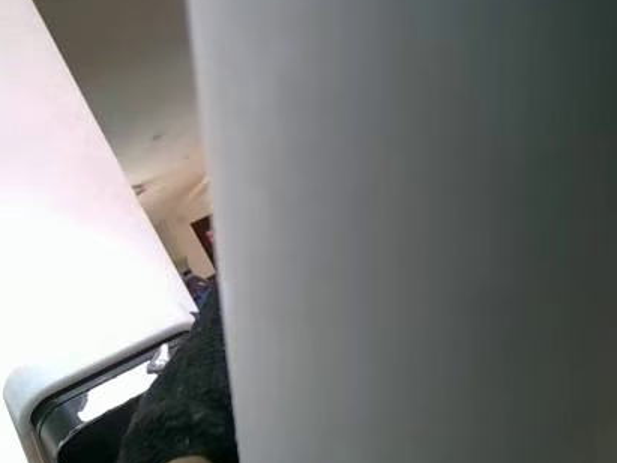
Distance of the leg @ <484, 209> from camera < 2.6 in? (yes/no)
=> yes
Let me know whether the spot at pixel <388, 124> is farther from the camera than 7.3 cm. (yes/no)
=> no
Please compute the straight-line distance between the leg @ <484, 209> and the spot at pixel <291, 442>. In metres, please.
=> ~0.033 m
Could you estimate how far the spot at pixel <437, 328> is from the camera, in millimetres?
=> ~54 mm
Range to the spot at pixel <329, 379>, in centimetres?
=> ~6.1 cm
